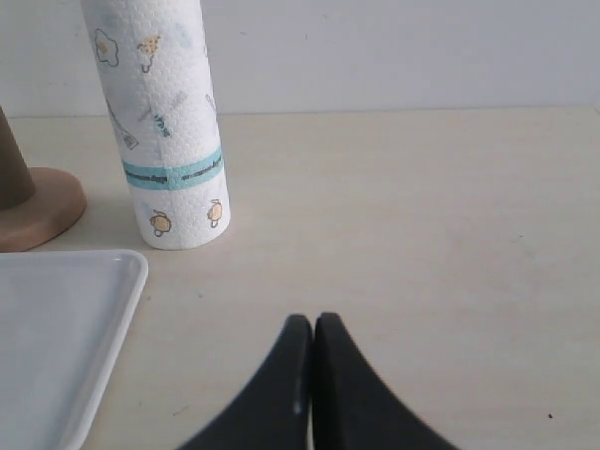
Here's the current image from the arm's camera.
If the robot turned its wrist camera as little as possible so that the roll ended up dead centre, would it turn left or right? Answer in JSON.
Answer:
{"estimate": "left"}
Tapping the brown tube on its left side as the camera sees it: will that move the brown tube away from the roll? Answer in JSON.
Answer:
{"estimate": "no"}
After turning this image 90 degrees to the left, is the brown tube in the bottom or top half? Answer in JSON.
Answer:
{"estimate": "bottom"}
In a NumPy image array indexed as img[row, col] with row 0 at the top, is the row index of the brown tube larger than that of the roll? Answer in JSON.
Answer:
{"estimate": "yes"}
